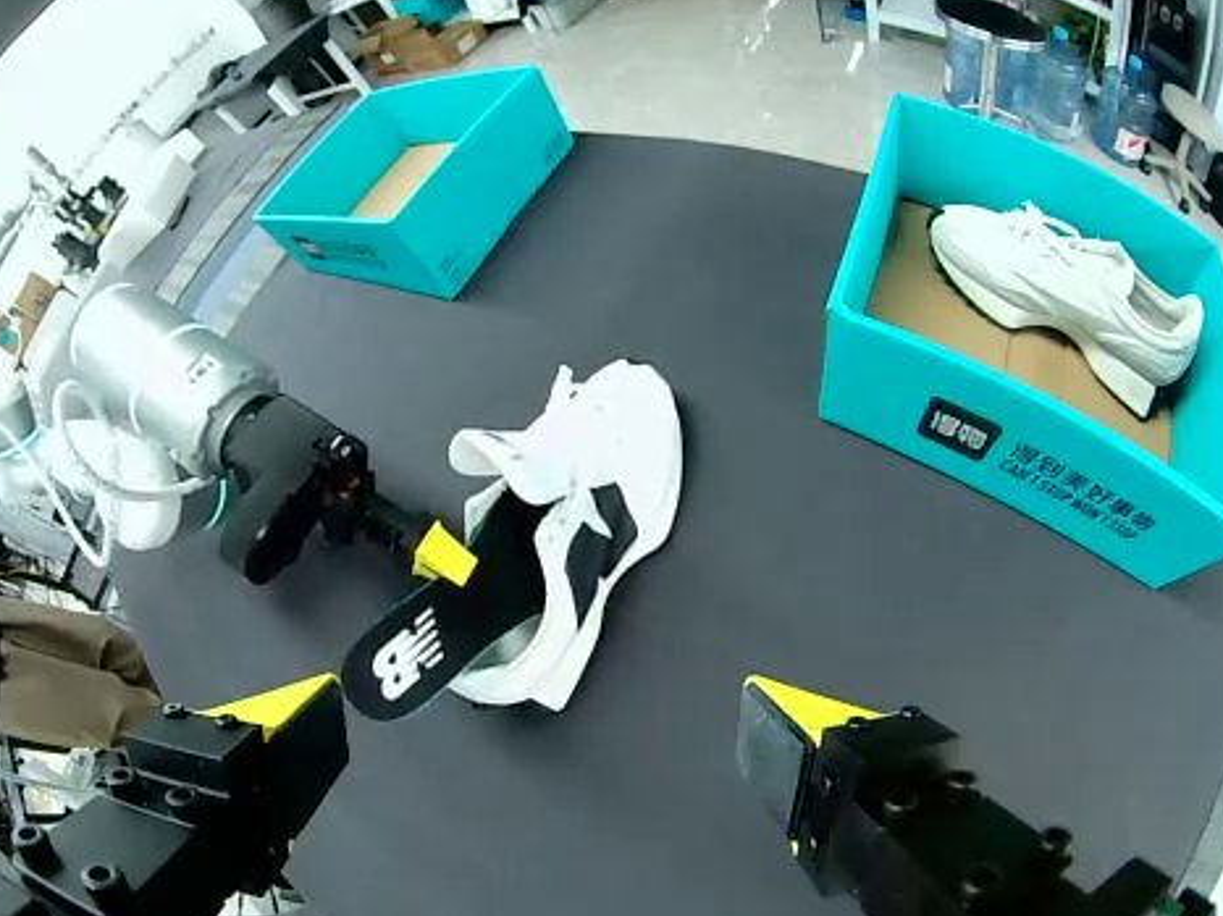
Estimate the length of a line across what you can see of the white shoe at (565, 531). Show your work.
True size ≈ 24.6 cm
Edges: (564, 372), (568, 700)
Size in the image = √((568 − 564)² + (700 − 372)²) = 328 px
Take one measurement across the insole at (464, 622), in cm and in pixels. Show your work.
True size ≈ 5.7 cm
Edges: (426, 584), (489, 648)
Size in the image = √((489 − 426)² + (648 − 584)²) = 90 px
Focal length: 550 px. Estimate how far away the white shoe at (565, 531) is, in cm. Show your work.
Depth = focal length × true size ÷ size in the image = 550 × 24.6 ÷ 328 = 41.2 cm
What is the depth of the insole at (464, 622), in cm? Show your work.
Depth = focal length × true size ÷ size in the image = 550 × 5.7 ÷ 90 = 34.8 cm
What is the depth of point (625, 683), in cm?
39.8
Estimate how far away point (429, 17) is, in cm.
265.1
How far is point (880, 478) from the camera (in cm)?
37.4
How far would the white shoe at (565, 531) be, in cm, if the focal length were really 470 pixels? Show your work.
Depth = focal length × true size ÷ size in the image = 470 × 24.6 ÷ 328 = 35.2 cm
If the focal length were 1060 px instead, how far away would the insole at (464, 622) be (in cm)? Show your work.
Depth = focal length × true size ÷ size in the image = 1060 × 5.7 ÷ 90 = 67.1 cm
